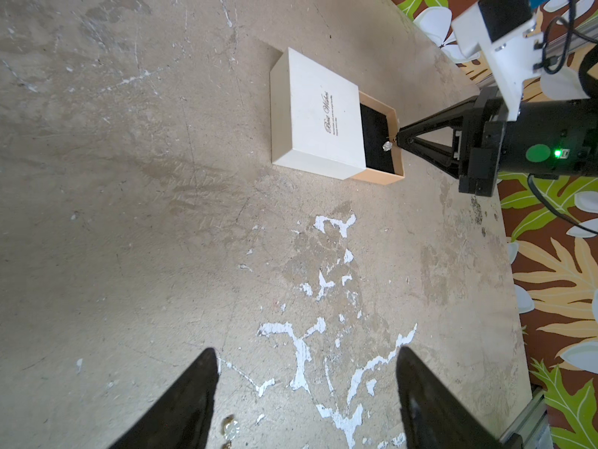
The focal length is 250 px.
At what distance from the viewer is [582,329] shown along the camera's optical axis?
51.1 centimetres

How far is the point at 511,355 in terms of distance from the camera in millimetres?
488

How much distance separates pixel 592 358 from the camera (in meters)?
0.497

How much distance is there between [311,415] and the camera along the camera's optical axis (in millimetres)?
219

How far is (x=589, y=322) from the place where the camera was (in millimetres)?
504

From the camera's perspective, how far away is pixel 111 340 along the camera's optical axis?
0.154m

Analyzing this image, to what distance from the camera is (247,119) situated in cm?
22.7

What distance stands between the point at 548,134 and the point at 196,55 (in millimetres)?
291

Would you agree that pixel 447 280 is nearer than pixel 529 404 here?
Yes

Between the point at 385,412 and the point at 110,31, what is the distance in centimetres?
39.4

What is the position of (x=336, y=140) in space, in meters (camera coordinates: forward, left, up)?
(0.238, -0.037, 0.075)

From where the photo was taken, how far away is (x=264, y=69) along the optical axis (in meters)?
0.247

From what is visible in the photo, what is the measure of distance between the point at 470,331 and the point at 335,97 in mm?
409

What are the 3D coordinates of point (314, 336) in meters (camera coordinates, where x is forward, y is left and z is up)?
(0.232, -0.014, -0.096)

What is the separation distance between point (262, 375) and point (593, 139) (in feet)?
0.986

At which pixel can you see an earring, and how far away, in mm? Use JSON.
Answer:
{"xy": [387, 145], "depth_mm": 306}

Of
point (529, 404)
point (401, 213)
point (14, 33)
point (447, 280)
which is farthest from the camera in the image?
point (529, 404)

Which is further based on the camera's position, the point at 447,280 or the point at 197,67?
the point at 447,280
